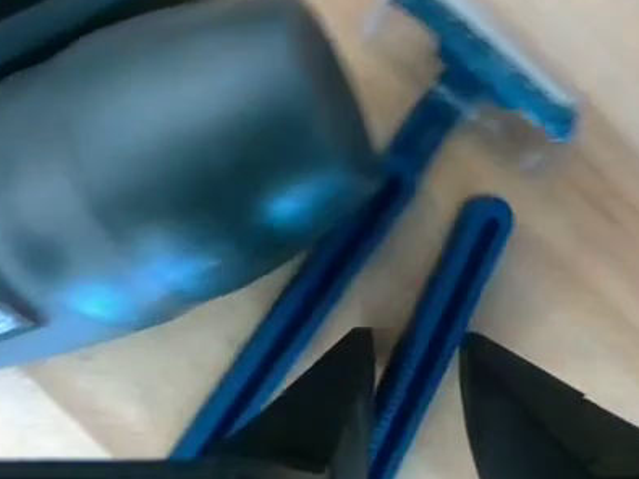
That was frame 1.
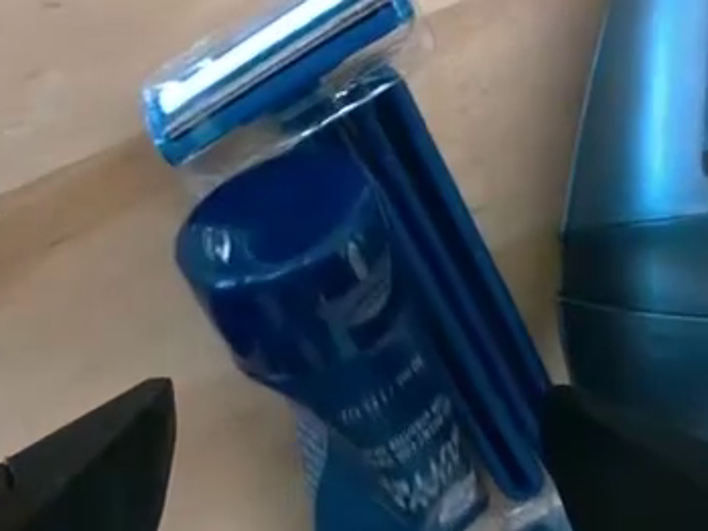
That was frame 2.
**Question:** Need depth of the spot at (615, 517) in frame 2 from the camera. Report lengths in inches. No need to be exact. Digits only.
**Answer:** 3

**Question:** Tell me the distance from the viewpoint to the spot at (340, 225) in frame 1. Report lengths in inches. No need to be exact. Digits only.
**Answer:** 4

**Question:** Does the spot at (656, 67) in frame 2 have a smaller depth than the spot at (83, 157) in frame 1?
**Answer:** no

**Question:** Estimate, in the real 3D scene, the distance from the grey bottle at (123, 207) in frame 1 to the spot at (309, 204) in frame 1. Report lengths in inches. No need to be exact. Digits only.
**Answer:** 1

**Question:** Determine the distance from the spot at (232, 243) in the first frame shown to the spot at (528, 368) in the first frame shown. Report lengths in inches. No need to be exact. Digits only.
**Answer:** 2

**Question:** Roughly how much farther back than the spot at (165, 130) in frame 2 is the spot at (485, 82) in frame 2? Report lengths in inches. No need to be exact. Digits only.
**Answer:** 1

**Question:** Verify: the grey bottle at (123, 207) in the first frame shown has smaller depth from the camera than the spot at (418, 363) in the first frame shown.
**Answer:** yes

